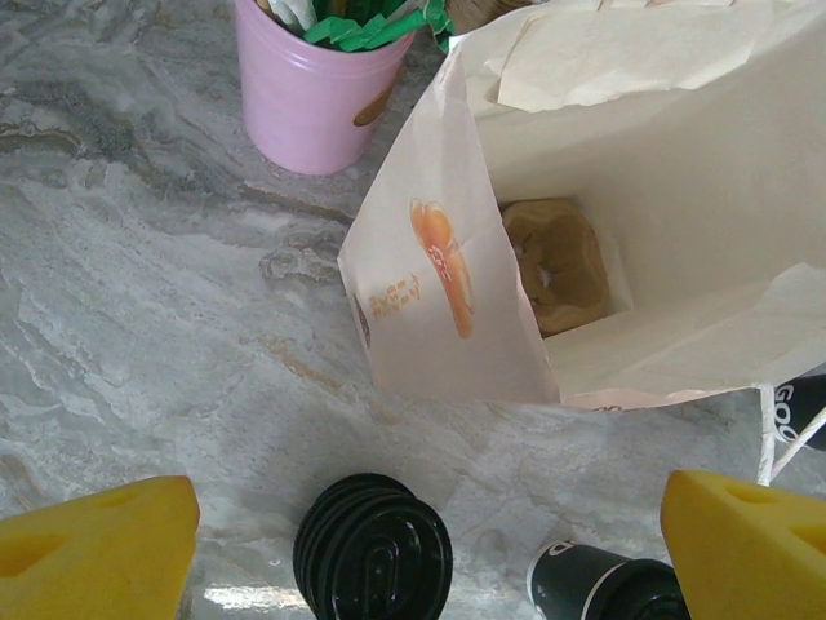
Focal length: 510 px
Operator: Which side should I shove the bag near (620, 194) from, right or left, so it slides out of the frame across the more distant side edge?
Robot: right
Operator: Which way should the wrist camera pan, right or left, to bring the cup near (607, 587) to the middle of the image?
Robot: right
Operator: If the arm reached for the image centre instead of the cup near (607, 587), which way would it be off from the cup near (607, 587), right or left?
Robot: left
